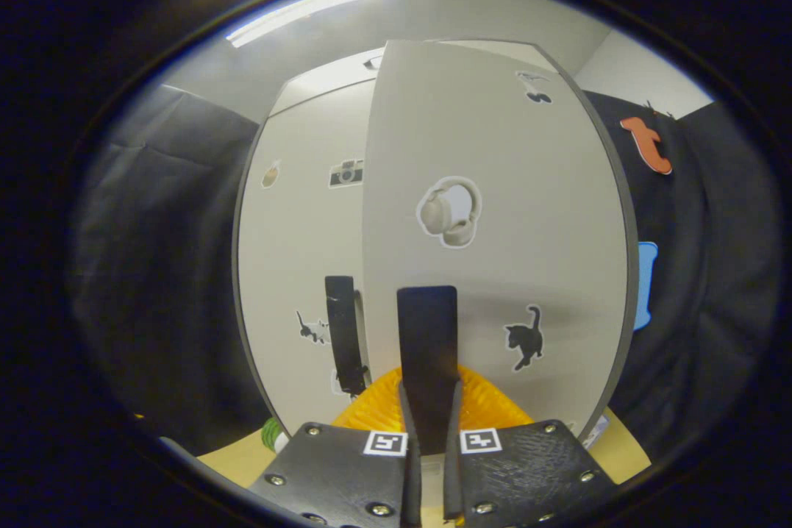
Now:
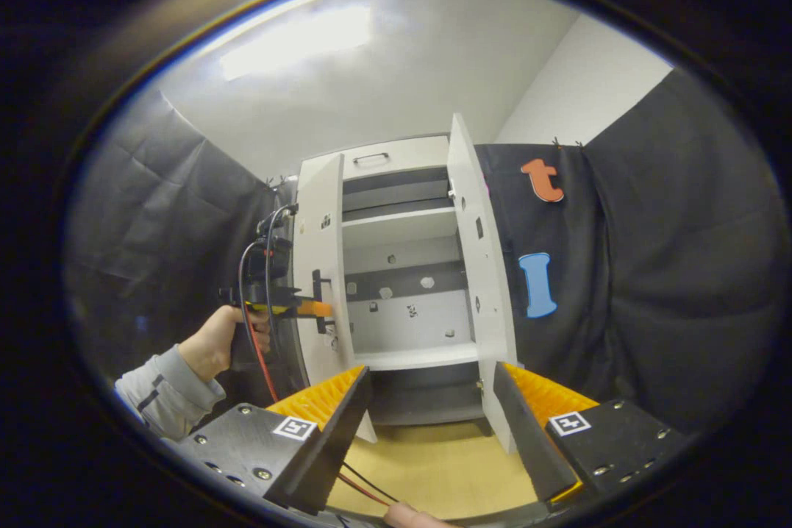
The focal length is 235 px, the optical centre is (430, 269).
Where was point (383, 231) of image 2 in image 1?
hidden
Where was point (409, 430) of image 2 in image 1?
hidden
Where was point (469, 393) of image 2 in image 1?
hidden
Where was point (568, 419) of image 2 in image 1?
on the gripper
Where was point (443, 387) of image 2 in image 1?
hidden
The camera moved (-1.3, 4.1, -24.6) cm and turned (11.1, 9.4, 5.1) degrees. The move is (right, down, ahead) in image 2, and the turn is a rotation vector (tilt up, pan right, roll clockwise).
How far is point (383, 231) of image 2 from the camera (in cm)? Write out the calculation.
Match in image 1: hidden, so can't triangulate
Depth ≈ 74.1 cm
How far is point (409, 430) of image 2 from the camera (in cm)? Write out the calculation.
Match in image 1: hidden, so can't triangulate
Depth ≈ 59.6 cm
